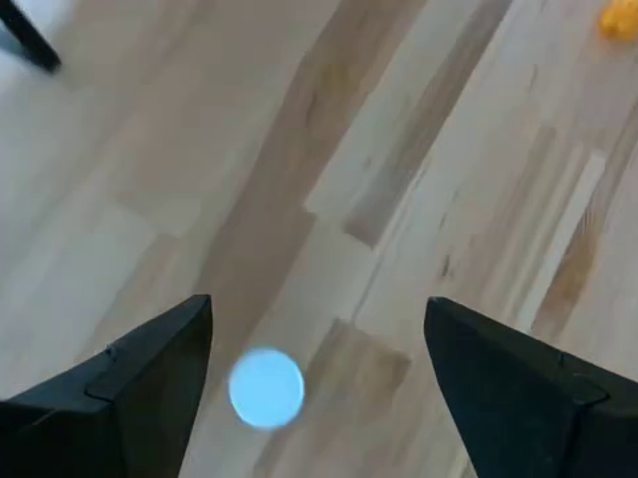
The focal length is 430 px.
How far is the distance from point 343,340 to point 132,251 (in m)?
0.12

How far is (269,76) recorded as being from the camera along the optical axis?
0.806ft

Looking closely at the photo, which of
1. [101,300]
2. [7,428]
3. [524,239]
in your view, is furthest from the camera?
[524,239]

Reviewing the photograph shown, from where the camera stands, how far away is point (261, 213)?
230mm

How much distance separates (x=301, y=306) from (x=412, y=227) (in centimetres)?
7.4

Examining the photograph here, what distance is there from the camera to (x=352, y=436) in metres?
0.21

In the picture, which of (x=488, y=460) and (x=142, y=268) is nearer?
(x=488, y=460)

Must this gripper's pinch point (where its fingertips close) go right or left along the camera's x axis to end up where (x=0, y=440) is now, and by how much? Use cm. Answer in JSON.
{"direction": "left", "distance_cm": 2.9}

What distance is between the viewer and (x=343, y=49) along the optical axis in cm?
25.4

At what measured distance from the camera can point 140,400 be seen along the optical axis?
0.06 m

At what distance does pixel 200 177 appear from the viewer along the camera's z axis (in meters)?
0.23

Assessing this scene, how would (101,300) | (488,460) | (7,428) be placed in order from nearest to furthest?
(7,428) < (488,460) < (101,300)

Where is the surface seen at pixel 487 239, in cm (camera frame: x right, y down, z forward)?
(9.1, 0.0, 24.0)

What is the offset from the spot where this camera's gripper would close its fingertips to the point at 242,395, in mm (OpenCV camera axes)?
(-29, 35, 40)

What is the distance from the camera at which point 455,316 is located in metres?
0.10

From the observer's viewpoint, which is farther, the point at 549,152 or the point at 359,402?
the point at 549,152

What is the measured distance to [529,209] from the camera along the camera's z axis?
0.25 meters

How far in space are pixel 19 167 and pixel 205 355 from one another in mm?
196

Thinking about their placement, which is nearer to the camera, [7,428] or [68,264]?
[7,428]

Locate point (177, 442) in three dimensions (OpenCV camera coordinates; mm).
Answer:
(-27, 39, 79)

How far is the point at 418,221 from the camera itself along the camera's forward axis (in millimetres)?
238

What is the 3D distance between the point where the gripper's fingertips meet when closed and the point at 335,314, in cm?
11.6

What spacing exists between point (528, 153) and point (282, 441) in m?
0.21

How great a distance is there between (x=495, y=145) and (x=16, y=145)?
267 millimetres

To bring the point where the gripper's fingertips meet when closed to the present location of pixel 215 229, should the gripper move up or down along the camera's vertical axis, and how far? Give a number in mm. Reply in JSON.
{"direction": "up", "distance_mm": 25}

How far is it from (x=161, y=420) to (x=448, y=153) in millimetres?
218

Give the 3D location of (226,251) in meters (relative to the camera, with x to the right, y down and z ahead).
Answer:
(-0.049, 0.007, 0.225)
